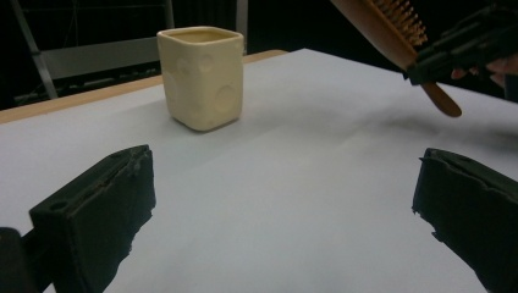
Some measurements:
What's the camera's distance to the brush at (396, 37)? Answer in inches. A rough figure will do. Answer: About 11 inches.
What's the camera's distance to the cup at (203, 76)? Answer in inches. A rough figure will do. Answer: About 11 inches.
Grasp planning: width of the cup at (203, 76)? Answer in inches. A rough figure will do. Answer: roughly 4 inches
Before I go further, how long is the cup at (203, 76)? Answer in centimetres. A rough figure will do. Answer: I'd say 14 centimetres.
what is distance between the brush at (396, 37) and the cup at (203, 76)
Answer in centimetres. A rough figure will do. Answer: Just about 21 centimetres.
